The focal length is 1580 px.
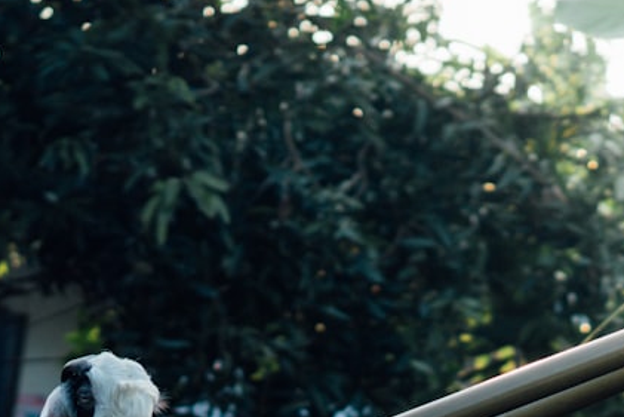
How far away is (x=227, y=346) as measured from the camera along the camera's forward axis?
7.90 meters

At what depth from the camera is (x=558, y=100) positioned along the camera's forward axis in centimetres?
968

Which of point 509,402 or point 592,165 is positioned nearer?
point 509,402

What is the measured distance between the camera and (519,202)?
9014 millimetres

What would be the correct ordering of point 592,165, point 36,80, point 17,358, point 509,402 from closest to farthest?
point 509,402 < point 36,80 < point 592,165 < point 17,358

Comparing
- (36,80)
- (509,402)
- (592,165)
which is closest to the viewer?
(509,402)

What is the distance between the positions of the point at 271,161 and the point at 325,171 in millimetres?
445

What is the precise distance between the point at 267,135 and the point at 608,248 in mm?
2193

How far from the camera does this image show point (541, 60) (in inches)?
381

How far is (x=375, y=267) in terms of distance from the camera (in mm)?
8062

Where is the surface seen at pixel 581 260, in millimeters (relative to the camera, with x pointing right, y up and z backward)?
(1555, -297, -9065)

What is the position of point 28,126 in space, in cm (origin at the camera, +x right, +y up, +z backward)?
(-136, 39, -777)

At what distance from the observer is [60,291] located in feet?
30.8

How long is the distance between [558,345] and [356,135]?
1.83 meters

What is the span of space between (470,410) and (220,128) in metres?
5.11

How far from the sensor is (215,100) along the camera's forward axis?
26.7 feet

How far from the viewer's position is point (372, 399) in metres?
8.27

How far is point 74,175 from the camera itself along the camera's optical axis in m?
7.69

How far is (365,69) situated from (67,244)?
1.86 metres

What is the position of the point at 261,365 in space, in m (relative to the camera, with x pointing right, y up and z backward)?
(-0.26, -0.80, -8.03)

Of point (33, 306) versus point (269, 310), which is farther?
point (33, 306)

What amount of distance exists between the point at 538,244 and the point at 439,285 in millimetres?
828

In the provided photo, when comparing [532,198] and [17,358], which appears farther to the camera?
[17,358]
